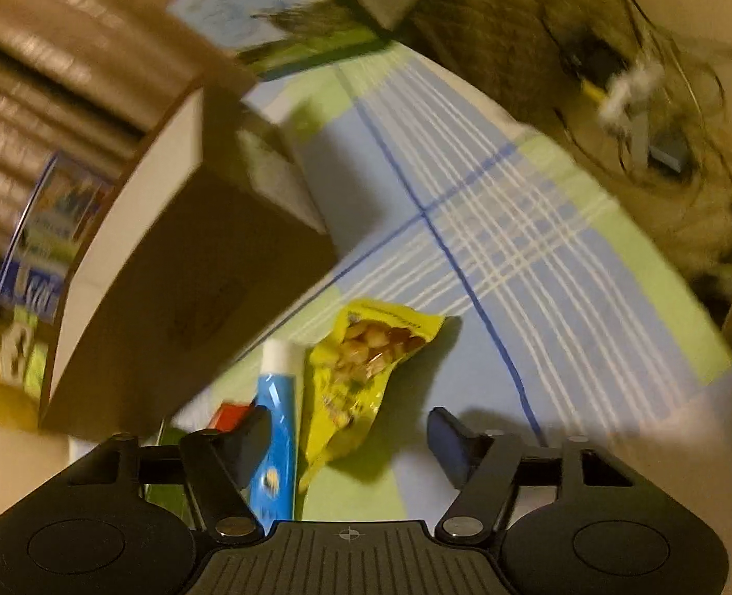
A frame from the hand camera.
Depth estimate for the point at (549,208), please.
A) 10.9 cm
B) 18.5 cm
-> B)
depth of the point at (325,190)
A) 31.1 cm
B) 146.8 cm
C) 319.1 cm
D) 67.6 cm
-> A)
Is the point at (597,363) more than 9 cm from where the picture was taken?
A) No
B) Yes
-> B)
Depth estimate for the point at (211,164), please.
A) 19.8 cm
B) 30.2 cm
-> A)
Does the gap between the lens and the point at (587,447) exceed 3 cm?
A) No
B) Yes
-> B)
